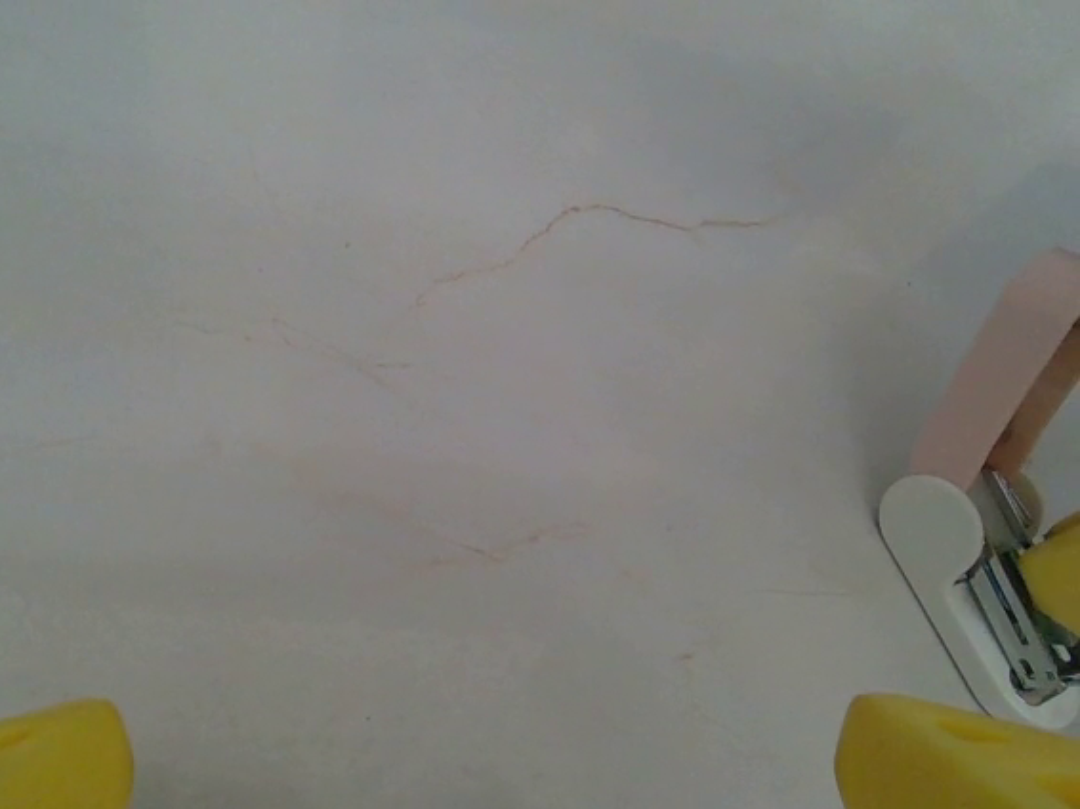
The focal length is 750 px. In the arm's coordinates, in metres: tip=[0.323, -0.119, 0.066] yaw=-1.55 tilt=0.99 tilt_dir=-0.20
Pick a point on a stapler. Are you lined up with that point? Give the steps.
Stapler: at (964, 554)
Where the gripper would land if it went straight down: (394, 779)
Gap right in the picture ≈ 0.130 m
Gap up in the picture ≈ 0.049 m
Picture right, in the arm's axes = (cos(yaw), sin(yaw)) = (cos(-1.55), sin(-1.55)) = (0.021, -1.000)
Picture up, in the arm's axes = (-sin(yaw), cos(yaw)) = (1.000, 0.021)
Move = gap right × picture right + gap up × picture up = 0.130 × (0.021, -1.000) + 0.049 × (1.000, 0.021) = (0.052, -0.129) m
New position = tip + move = (0.323, -0.119) + (0.052, -0.129) = (0.375, -0.248) m
Length of the move = √(0.052² + (-0.129)²) = 0.139 m
Lined up (within 0.02 m)? 0.139 ≥ 0.02, so no
